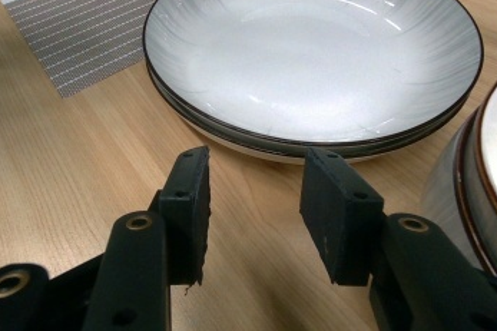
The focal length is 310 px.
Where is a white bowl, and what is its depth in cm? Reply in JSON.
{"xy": [337, 68], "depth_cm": 19.0}
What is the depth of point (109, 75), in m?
0.213
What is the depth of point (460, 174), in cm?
8.4
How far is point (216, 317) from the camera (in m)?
0.125
